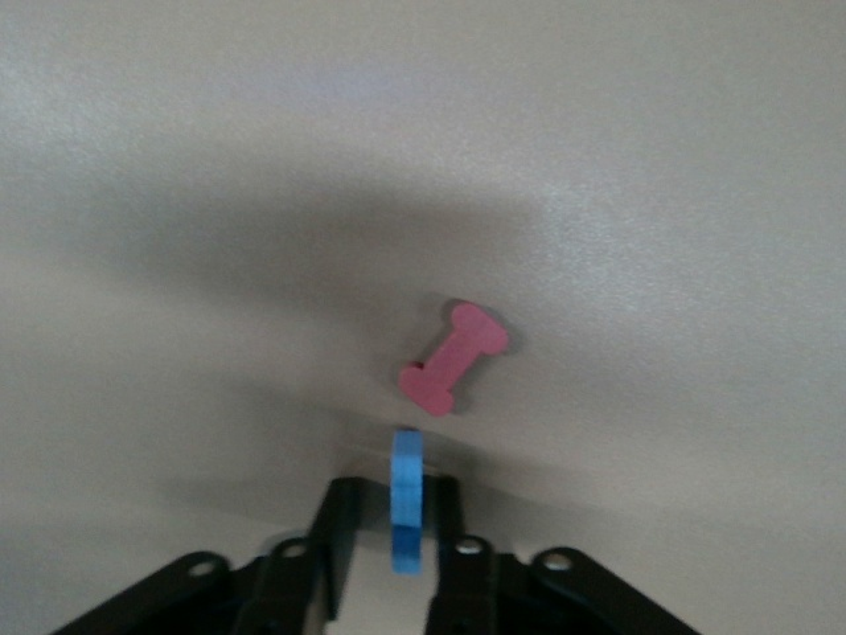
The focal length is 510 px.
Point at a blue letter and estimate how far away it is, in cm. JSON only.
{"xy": [406, 500], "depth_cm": 13.3}
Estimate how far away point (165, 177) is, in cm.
13.9
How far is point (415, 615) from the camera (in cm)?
16.0
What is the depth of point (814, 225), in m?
0.137
